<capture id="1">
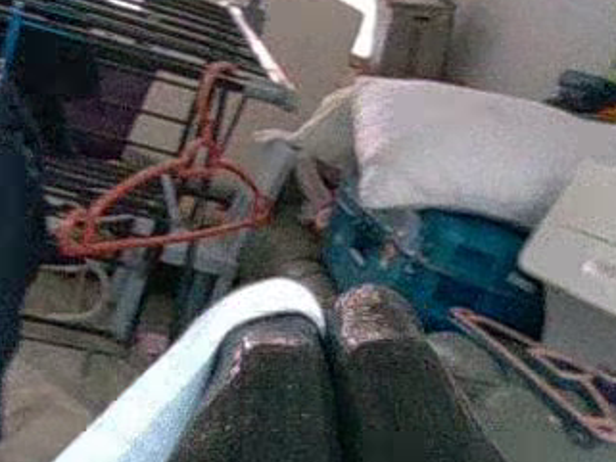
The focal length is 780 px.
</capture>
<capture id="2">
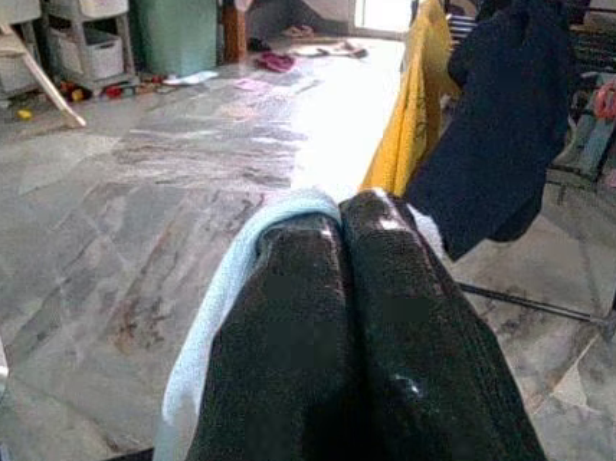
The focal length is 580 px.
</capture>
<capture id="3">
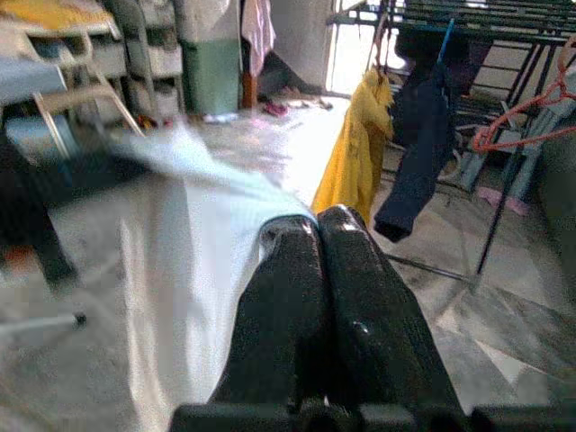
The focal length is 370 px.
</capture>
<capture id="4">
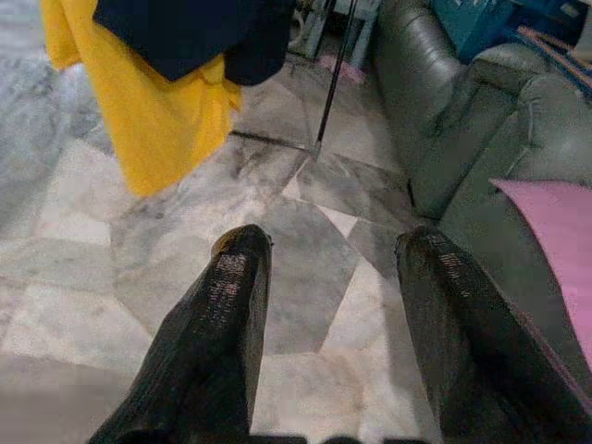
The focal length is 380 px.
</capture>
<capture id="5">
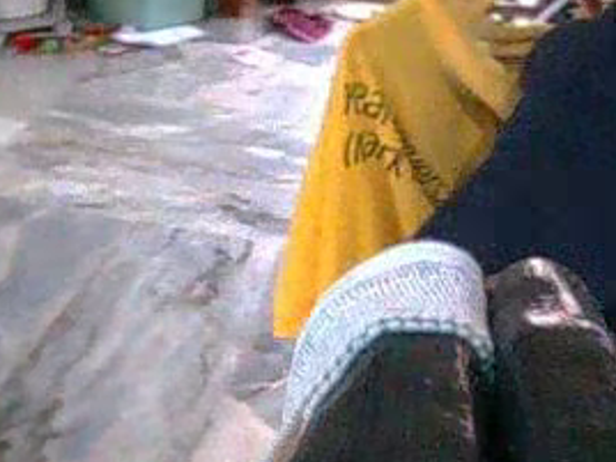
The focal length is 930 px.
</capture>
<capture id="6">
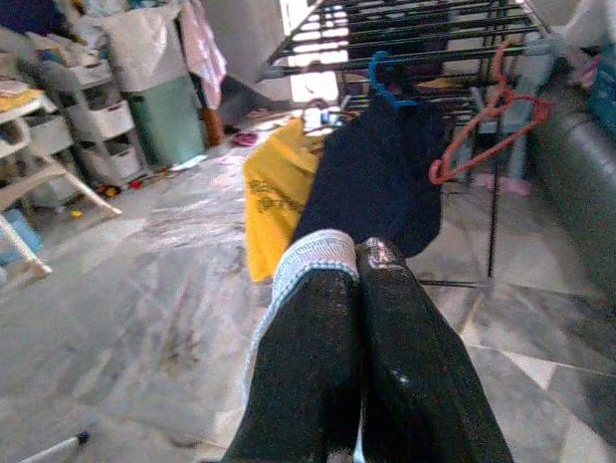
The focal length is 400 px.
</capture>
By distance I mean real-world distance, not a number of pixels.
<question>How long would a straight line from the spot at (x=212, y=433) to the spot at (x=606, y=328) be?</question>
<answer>44.3 inches</answer>
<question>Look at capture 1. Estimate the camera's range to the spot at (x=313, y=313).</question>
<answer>3.7 inches</answer>
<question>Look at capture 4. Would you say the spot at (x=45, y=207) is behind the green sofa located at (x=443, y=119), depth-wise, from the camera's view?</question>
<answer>nope</answer>
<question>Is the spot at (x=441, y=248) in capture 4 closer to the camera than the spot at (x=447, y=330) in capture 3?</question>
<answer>yep</answer>
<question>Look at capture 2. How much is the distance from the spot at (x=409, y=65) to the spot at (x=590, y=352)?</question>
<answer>31.2 inches</answer>
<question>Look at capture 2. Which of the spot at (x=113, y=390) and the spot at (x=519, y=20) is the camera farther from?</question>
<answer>the spot at (x=113, y=390)</answer>
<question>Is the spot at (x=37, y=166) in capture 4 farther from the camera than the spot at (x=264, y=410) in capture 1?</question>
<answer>yep</answer>
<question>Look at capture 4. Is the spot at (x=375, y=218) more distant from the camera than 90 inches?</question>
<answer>nope</answer>
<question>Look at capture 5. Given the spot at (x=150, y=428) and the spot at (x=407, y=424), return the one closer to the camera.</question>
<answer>the spot at (x=407, y=424)</answer>
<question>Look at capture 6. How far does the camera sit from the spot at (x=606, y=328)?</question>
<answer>44.6 inches</answer>
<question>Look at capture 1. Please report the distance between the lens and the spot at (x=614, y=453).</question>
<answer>33.8 inches</answer>
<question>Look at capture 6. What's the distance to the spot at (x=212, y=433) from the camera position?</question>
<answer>40.8 inches</answer>
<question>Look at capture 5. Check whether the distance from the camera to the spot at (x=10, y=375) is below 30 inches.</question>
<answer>nope</answer>
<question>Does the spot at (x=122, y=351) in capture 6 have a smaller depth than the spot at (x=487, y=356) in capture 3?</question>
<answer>nope</answer>
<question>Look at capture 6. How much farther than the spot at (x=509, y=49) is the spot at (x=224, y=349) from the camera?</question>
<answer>22.7 inches</answer>
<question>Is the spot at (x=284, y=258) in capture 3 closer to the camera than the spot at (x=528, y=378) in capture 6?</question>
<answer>yep</answer>
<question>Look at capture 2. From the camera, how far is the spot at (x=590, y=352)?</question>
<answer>47.8 inches</answer>
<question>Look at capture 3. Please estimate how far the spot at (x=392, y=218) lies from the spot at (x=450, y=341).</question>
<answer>21.4 inches</answer>
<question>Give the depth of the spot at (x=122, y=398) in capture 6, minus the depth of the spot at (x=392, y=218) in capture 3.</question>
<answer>16.0 inches</answer>
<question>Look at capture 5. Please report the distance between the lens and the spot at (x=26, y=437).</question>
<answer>49.2 inches</answer>
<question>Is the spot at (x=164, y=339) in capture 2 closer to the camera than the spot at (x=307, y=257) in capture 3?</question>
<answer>nope</answer>
